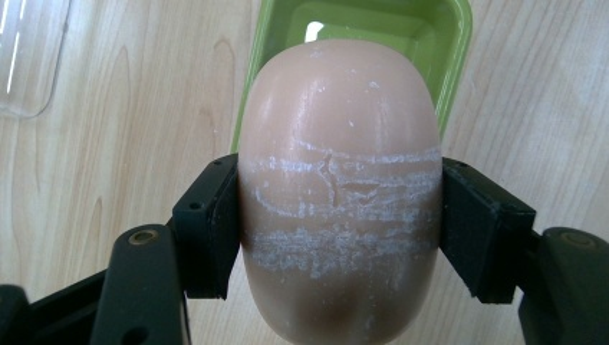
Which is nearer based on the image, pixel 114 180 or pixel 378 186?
pixel 378 186

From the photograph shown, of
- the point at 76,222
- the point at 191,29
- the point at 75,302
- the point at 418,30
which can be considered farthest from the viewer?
the point at 76,222

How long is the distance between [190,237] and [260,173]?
21 millimetres

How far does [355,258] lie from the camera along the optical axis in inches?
2.79

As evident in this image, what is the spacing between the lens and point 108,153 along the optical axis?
0.663ft

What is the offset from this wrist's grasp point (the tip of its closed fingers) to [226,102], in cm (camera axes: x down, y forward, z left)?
(-4.4, 7.5, 5.7)

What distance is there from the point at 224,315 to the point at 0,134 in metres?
0.199

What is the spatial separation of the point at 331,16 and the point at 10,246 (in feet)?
0.877

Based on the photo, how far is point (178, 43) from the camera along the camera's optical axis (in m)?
0.188

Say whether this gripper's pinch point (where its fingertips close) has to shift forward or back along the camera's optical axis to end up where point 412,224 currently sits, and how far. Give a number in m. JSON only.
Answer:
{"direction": "back", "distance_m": 0.039}

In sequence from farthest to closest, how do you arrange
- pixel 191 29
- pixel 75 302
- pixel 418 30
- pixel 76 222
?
pixel 76 222, pixel 191 29, pixel 418 30, pixel 75 302

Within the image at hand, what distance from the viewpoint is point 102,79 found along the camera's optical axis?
0.199 meters

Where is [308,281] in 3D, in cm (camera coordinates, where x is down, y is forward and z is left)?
(2.5, 7.2, -0.1)

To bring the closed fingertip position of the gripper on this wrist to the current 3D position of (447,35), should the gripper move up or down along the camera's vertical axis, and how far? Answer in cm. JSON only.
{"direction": "up", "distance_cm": 6.1}

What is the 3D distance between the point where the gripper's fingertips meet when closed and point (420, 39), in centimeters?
8.8

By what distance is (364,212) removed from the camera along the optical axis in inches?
2.72

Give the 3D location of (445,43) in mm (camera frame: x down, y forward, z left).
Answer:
(-55, 132, -60)

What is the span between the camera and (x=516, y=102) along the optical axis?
15.8 cm

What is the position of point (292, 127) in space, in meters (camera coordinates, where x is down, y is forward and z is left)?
(-0.010, 0.069, 0.003)

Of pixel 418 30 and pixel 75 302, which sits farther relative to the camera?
pixel 418 30

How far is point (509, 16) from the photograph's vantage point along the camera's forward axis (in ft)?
0.509

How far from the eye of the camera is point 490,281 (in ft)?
0.219

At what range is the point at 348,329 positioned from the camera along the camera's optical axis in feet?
0.249

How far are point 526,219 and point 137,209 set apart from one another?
8.17 inches

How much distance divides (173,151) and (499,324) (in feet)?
0.697

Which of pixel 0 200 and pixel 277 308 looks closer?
pixel 277 308

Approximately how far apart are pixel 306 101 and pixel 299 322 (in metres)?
0.053
